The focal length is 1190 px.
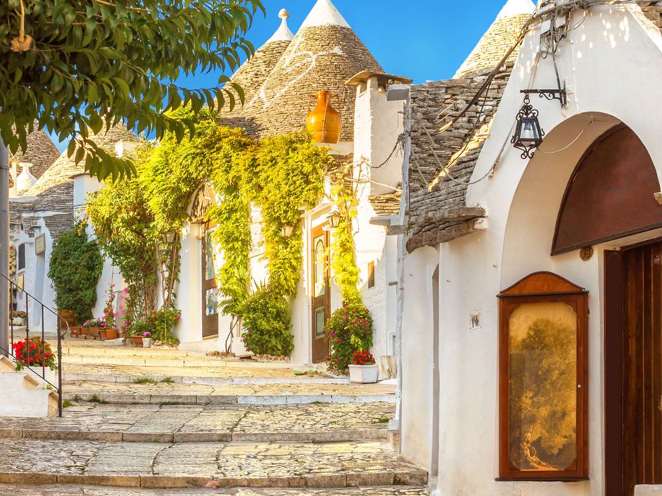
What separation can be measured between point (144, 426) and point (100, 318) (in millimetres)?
19313

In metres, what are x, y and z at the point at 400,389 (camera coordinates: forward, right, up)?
(12.58, 0.73, -1.50)

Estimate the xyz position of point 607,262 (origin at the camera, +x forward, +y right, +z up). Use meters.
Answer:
(8.86, 2.04, -0.11)

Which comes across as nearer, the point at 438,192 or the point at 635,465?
the point at 635,465

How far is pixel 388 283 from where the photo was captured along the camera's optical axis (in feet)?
57.4

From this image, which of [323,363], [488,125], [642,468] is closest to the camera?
[642,468]

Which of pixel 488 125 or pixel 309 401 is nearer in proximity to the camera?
pixel 488 125

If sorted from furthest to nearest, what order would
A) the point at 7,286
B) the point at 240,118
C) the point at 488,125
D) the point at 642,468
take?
1. the point at 240,118
2. the point at 7,286
3. the point at 488,125
4. the point at 642,468

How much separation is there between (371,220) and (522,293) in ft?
10.8

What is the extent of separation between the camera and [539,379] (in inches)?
355

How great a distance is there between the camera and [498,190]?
9522mm

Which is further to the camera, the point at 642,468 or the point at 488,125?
the point at 488,125

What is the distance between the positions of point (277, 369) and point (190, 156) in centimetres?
646

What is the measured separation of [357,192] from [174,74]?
13.2 meters

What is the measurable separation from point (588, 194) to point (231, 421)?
6.60 m

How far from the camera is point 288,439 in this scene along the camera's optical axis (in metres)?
13.2

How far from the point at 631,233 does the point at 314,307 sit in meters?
14.0

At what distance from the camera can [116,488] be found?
10.3m

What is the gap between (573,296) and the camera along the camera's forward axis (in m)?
8.88

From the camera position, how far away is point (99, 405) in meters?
15.4

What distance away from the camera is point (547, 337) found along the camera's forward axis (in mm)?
9053

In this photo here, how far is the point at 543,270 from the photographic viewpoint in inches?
370

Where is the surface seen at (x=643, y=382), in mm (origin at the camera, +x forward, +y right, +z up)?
(8734, 2271, -983)
